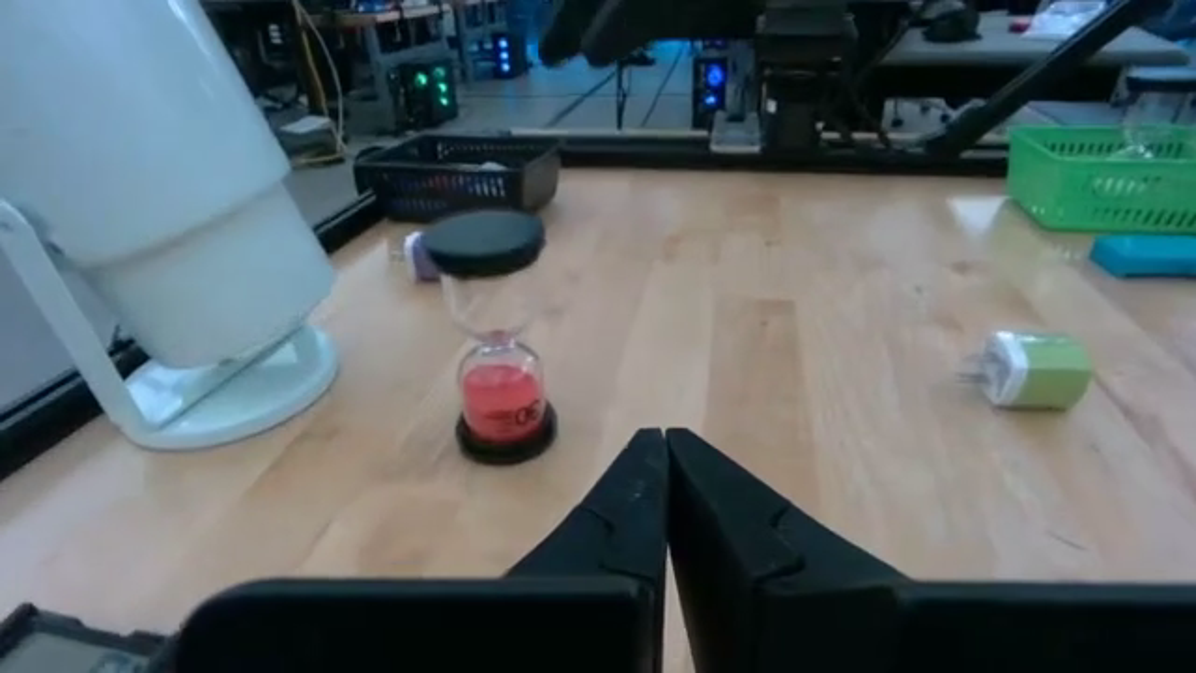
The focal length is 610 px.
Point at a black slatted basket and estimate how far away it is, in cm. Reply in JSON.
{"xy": [438, 176], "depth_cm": 48.5}
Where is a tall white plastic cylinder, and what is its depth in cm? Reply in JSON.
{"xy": [142, 161], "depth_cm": 21.8}
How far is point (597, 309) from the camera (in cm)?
37.2
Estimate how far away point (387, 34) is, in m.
3.553
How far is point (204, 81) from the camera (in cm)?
23.1
